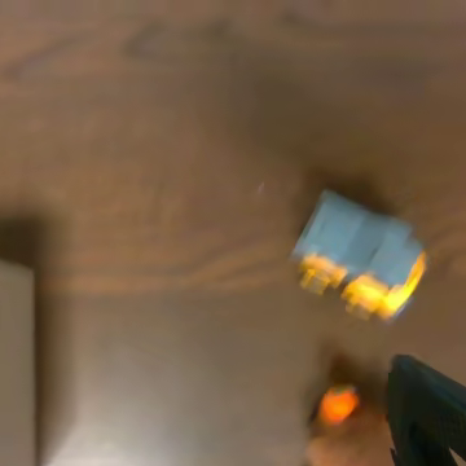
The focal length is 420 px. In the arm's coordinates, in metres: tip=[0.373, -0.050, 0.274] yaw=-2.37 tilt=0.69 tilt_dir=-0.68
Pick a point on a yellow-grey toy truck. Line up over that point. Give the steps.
Yellow-grey toy truck: at (357, 251)
Spot straight below the gripper: (209, 351)
Offset right in the picture ≈ 0.113 m
Offset up in the picture ≈ 0.074 m
Picture right, in the arm's axes = (cos(yaw), sin(yaw)) = (cos(-2.37), sin(-2.37)) = (-0.717, -0.697)
Picture up, in the arm's axes = (-sin(yaw), cos(yaw)) = (0.697, -0.717)
Move = offset right · picture right + offset up · picture up = 0.113 · (-0.717, -0.697) + 0.074 · (0.697, -0.717) = (-0.029, -0.132) m
Goal = tip + move = (0.373, -0.050) + (-0.029, -0.132) = (0.344, -0.182) m
Distance to move = √((-0.029)² + (-0.132)²) = 0.135 m
Lined up before moving (within 0.02 m)? 0.135 ≥ 0.02, so no
